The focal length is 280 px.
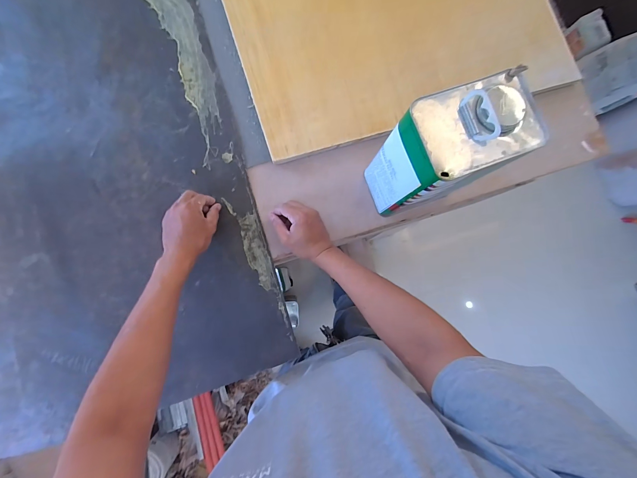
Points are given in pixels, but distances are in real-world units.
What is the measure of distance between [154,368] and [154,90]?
0.487 meters

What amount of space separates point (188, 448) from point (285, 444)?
46.41 inches

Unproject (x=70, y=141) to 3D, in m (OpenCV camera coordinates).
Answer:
(-0.440, -0.173, 0.502)

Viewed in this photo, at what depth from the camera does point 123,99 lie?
0.526 metres

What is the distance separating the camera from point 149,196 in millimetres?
510

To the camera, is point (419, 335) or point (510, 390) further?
point (419, 335)

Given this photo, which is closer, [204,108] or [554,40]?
[204,108]

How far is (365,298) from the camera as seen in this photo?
0.427 m

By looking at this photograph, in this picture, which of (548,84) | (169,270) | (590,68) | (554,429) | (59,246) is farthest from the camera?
(590,68)

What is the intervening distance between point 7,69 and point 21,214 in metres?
0.266

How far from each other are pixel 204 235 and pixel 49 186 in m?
0.299

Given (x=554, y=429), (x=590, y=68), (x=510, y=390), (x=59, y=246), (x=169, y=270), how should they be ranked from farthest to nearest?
(x=590, y=68) → (x=59, y=246) → (x=169, y=270) → (x=510, y=390) → (x=554, y=429)

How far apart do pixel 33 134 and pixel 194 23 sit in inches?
14.05

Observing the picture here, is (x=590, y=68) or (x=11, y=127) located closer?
(x=11, y=127)

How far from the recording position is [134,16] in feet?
1.775

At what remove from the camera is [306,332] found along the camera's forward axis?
4.288ft

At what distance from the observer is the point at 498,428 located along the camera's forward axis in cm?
21.6

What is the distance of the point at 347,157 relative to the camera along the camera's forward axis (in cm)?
55.0

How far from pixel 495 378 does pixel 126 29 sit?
2.616 feet

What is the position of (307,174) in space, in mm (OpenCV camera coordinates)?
(-21, -126, 552)

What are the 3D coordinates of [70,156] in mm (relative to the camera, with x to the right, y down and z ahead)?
(-437, -146, 499)

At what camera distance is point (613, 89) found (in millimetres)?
1227

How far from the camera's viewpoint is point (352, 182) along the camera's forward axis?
555 mm
